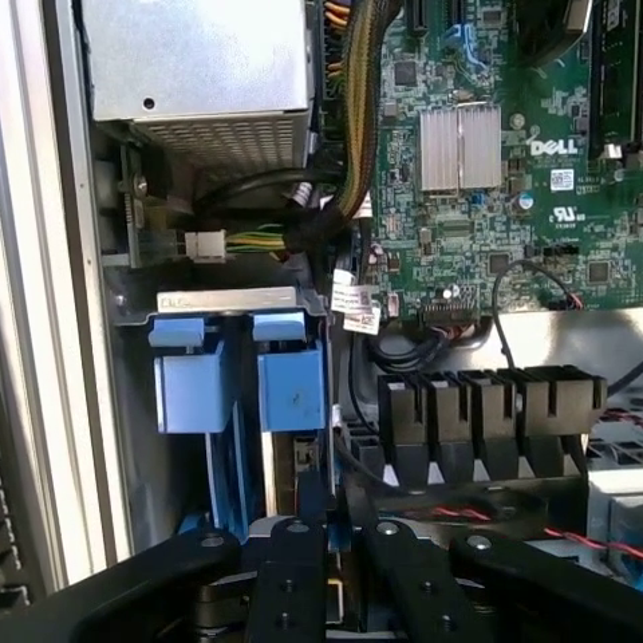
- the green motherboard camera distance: 11.7 inches
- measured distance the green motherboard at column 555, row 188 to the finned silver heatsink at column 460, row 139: 2.5 inches
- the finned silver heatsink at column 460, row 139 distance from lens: 11.3 inches
